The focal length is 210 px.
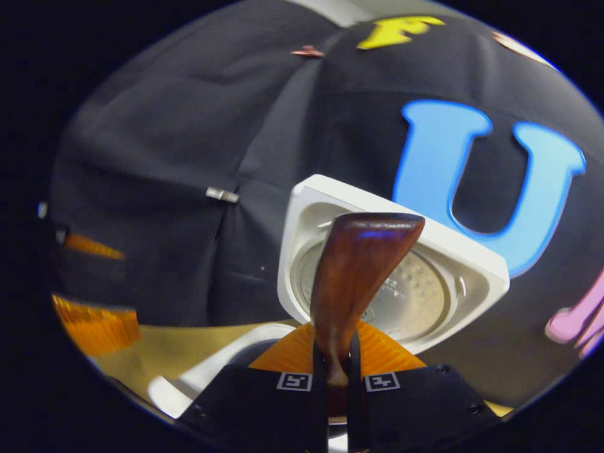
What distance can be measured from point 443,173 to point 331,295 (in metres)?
0.30

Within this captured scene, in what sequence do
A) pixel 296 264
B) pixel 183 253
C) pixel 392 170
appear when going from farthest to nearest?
pixel 183 253 > pixel 392 170 > pixel 296 264

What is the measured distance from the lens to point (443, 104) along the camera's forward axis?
22.1cm

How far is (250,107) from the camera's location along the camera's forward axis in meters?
0.52

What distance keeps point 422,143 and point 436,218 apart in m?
0.15

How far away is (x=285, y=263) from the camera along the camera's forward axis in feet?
0.69

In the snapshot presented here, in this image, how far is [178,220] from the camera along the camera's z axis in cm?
56.4

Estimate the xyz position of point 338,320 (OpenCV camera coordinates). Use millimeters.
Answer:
(15, 47, 79)

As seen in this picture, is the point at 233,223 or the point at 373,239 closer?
the point at 373,239

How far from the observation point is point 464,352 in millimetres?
216

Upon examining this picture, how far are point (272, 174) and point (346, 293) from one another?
588 mm

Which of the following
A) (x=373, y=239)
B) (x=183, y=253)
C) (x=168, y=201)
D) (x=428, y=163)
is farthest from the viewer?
(x=183, y=253)

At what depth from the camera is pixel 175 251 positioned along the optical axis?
0.59 meters

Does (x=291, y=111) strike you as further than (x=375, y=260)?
Yes

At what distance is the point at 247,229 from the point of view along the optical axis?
2.053ft

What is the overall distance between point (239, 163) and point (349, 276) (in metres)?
0.67

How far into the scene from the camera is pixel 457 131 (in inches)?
8.51

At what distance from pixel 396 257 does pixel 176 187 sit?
616 millimetres

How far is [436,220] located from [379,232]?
282mm

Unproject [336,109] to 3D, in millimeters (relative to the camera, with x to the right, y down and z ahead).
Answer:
(74, -336, 427)

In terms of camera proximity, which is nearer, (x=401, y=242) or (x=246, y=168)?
(x=401, y=242)

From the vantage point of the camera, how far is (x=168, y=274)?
1.905ft

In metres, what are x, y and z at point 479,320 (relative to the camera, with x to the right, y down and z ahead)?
(0.300, 0.187, 0.210)
